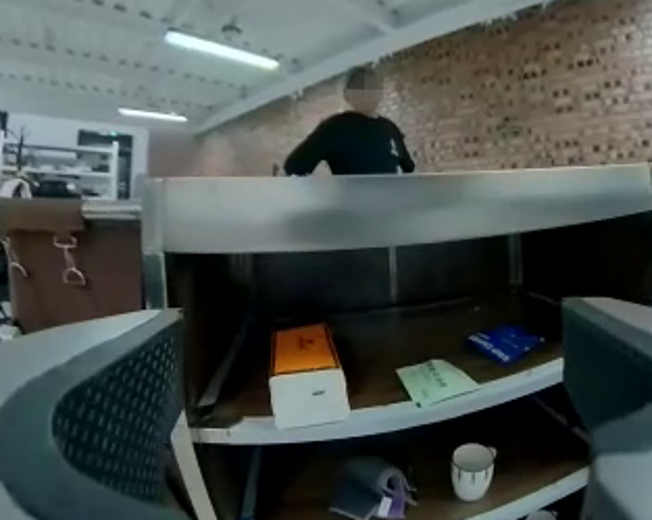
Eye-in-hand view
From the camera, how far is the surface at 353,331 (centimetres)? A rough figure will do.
70 centimetres.
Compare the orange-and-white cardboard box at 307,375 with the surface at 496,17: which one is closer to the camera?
The orange-and-white cardboard box at 307,375.
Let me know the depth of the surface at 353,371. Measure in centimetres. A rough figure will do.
53 centimetres.
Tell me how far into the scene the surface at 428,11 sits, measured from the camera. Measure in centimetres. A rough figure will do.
218 centimetres.
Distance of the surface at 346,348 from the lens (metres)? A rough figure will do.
0.62 metres.
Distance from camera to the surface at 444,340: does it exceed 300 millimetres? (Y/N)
Y.
